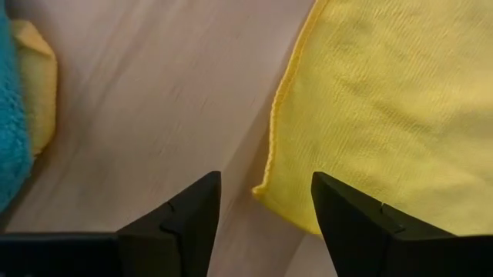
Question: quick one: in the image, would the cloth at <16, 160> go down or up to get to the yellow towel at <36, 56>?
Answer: up

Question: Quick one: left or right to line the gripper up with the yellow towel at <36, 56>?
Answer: left

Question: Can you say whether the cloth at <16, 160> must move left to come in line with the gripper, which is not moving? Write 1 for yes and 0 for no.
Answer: 0

